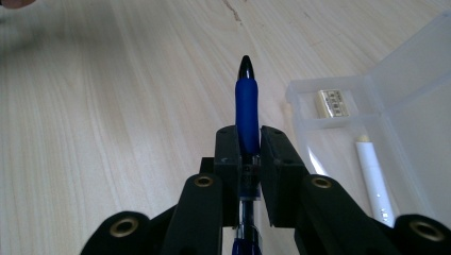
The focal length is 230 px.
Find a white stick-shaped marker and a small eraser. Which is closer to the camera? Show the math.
White stick-shaped marker: pixel (382, 210), depth ≈ 17.1 cm
Small eraser: pixel (331, 105), depth ≈ 20.8 cm
Depths: 17.1 < 20.8
Answer: white stick-shaped marker
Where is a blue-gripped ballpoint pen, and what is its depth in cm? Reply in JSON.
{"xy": [248, 242], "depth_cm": 7.7}
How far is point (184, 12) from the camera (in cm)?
28.3
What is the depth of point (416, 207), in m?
0.182
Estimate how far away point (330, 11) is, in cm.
28.8
